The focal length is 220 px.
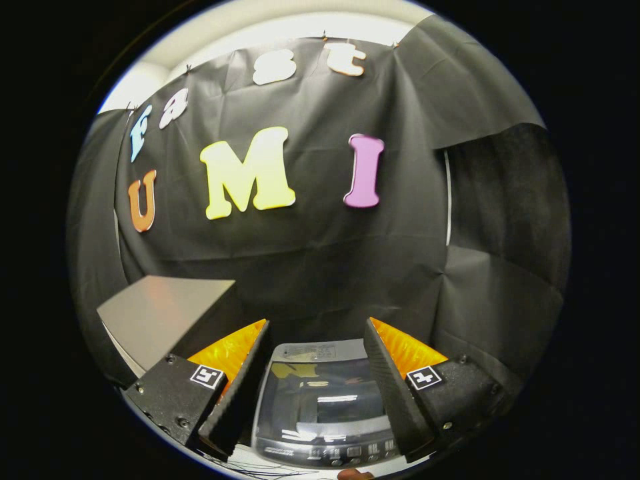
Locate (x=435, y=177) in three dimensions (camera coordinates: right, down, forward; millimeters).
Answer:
(425, -265, 677)

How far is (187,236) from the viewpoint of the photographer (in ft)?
2.39

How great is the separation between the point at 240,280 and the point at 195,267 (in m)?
0.20

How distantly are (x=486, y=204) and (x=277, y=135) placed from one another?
0.73 metres

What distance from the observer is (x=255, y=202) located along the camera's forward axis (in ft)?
2.25

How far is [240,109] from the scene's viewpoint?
63.3 cm

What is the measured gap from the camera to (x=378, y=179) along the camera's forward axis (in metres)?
0.70

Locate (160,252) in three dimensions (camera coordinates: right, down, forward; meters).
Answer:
(-0.696, 0.059, 0.741)

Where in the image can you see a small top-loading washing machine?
[323,401]

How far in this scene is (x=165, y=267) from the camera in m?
0.75

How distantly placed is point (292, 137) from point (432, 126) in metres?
0.53

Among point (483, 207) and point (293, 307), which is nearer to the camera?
point (483, 207)

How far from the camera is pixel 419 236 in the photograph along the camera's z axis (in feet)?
2.34

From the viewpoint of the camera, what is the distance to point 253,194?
2.241 ft

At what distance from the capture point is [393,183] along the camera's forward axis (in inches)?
27.60

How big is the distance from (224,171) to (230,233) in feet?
0.82
